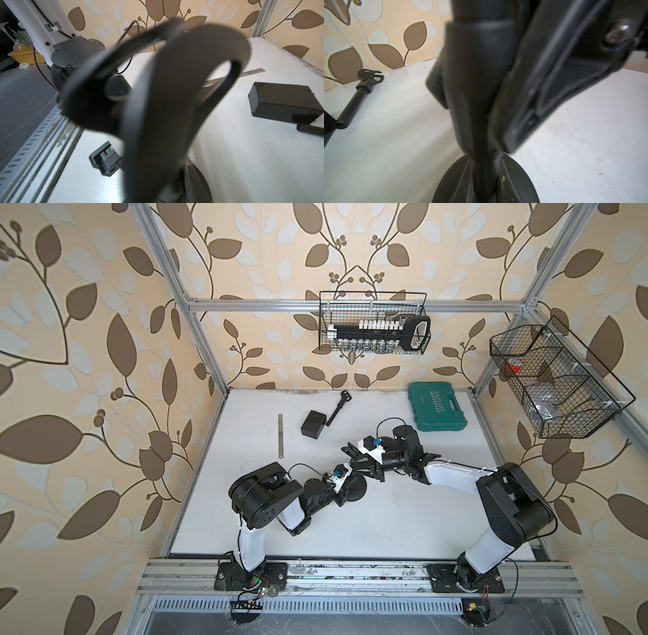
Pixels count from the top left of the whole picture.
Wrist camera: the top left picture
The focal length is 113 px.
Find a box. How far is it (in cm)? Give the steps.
Pixel: (283, 101)
Edge pixels: (284, 122), (287, 84)
Span in pixels = √((287 − 284)² + (122 − 84)²) = 38 px
True span ≈ 7.9 cm
Depth = focal length × true span ÷ span in pixels = 113 × 7.9 ÷ 38 = 23.5 cm
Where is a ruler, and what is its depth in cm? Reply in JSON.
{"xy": [252, 72], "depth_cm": 37.2}
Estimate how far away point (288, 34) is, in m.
0.441
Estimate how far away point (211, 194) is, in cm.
17.7
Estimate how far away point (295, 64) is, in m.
0.370
